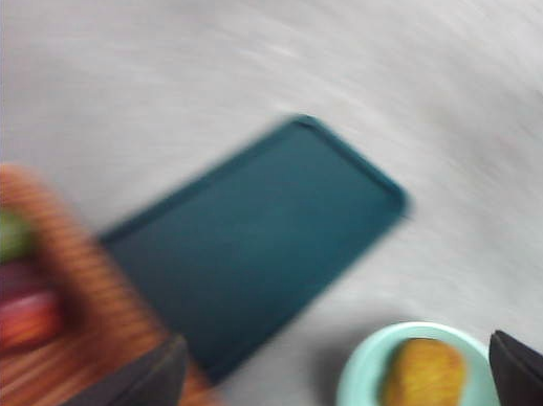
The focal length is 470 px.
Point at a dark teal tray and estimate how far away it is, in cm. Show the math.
Location: (259, 243)
Edge pixels: (157, 311), (356, 151)
Apparent size = √((356 − 157)² + (311 − 151)²) = 255 px
Actual size ≈ 24.2 cm
Distance = focal length × actual size ÷ apparent size = 470 × 24.2 ÷ 255 = 44.6 cm
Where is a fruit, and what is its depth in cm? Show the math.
Location: (421, 387)
Edge pixels: (387, 374), (460, 401)
Apparent size = √((460 − 387)² + (401 − 374)²) = 78 px
Actual size ≈ 5.3 cm
Distance = focal length × actual size ÷ apparent size = 470 × 5.3 ÷ 78 = 31.9 cm
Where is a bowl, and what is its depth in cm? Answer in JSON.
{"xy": [364, 400], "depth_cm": 36.4}
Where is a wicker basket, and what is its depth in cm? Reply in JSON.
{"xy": [91, 347], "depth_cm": 34.9}
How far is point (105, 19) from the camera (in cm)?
54.9
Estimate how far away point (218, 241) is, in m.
0.415
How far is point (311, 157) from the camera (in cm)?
47.9
